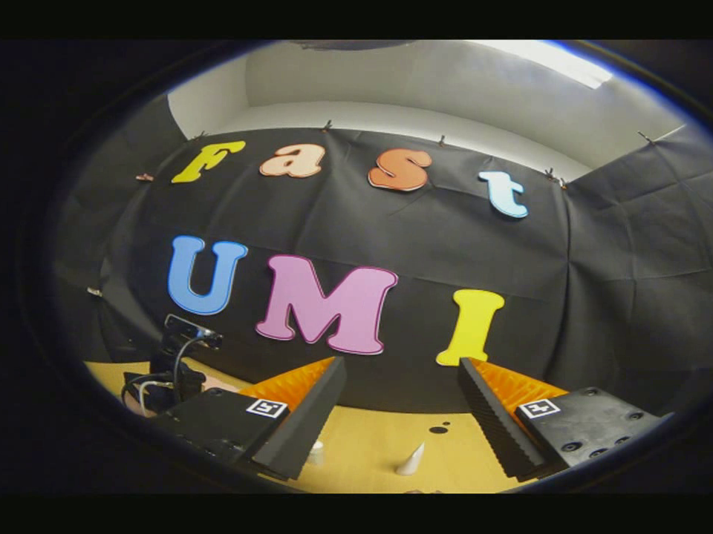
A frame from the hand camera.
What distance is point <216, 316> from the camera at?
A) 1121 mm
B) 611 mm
B) 611 mm
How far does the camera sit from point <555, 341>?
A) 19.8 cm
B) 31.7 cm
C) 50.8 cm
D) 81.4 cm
C) 50.8 cm
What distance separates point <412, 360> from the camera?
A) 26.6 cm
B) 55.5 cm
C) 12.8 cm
B) 55.5 cm
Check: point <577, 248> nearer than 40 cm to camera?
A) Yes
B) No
B) No
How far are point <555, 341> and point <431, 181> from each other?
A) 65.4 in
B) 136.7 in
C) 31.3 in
C) 31.3 in
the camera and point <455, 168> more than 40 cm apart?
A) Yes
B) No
A) Yes
